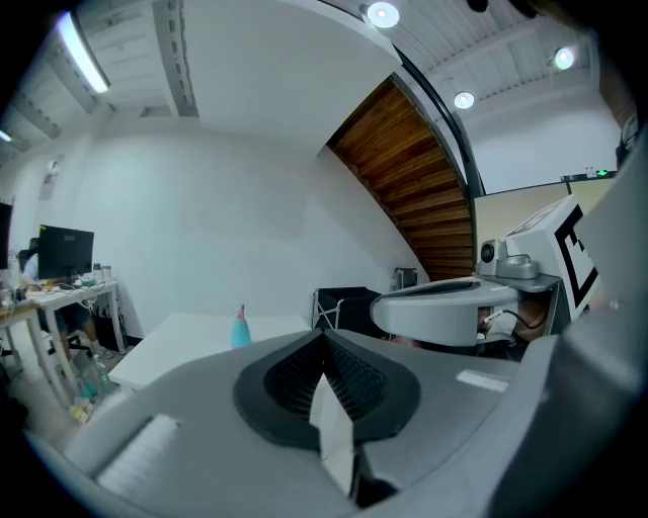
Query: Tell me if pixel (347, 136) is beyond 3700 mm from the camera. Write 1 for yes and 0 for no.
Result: 0
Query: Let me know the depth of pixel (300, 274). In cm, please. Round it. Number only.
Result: 176
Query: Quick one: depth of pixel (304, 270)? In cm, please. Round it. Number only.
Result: 179
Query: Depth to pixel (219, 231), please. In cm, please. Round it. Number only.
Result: 137
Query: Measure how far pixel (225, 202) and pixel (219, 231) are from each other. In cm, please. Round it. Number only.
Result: 30
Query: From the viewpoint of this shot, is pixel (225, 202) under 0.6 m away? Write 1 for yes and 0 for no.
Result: 0
